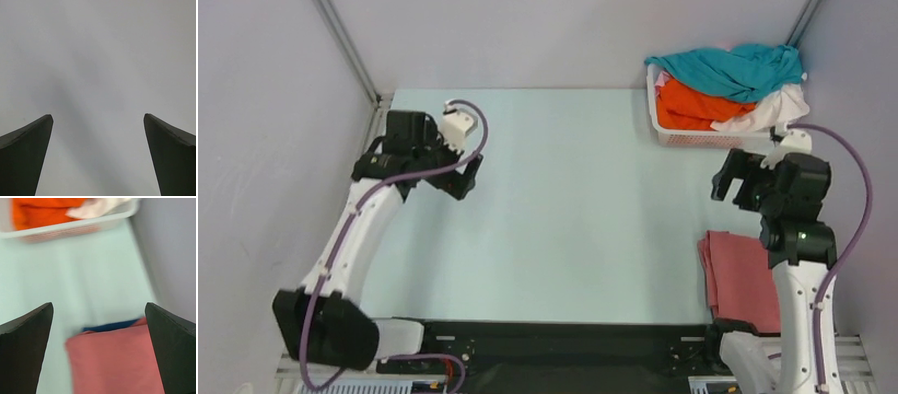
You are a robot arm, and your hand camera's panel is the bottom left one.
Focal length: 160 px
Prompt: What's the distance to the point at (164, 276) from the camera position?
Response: About 16.8 inches.

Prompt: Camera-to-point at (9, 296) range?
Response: Around 17.9 inches.

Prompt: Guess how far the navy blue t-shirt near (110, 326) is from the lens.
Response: 17.3 inches.

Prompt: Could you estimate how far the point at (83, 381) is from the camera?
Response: The depth is 14.5 inches.

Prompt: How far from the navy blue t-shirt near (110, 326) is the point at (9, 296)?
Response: roughly 11.7 inches

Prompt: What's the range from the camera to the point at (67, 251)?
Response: Maybe 19.7 inches.

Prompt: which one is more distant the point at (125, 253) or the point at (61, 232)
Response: The point at (125, 253), by depth.

